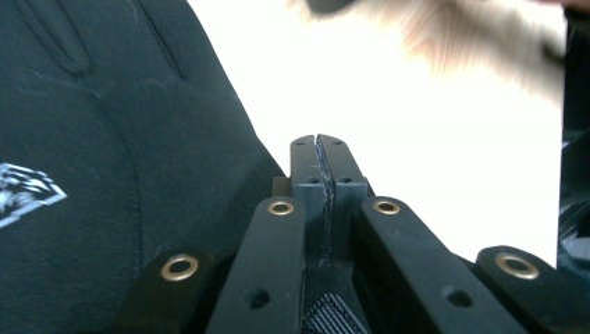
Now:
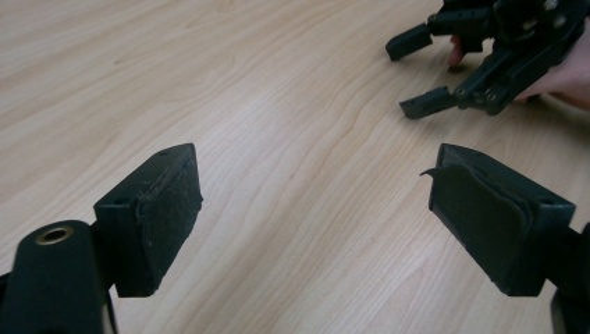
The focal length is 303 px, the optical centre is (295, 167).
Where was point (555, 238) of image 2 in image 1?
on the gripper
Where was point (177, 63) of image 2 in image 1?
out of view
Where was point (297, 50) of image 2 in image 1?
out of view
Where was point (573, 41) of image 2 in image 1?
out of view
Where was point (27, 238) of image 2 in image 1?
on the gripper
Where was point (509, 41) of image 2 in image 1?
out of view
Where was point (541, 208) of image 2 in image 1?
on the gripper
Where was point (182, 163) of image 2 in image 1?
on the gripper
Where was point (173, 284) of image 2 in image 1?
out of view
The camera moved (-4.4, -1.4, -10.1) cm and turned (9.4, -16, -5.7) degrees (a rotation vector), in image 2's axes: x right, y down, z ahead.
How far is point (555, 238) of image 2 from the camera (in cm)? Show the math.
Match in image 1: it moves with the camera, so can't triangulate
Depth by eye ≈ 6.7 cm
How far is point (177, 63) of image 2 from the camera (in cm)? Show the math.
Match in image 1: out of view, so can't triangulate
Depth by eye ≈ 26.8 cm
